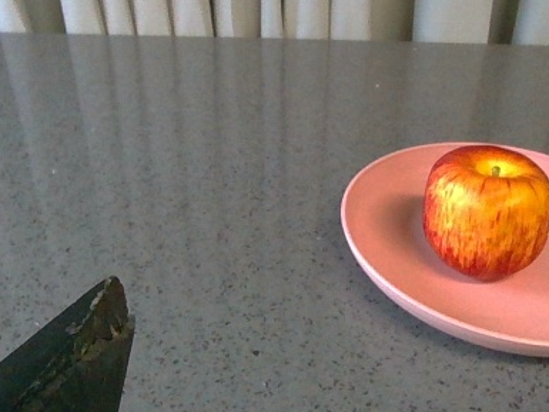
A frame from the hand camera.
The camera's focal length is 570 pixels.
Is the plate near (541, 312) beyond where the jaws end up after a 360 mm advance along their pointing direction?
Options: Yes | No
No
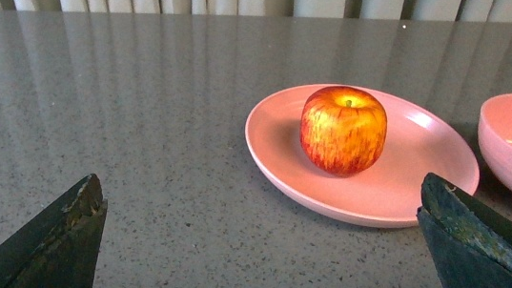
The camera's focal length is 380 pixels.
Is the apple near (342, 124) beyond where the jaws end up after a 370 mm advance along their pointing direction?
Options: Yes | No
No
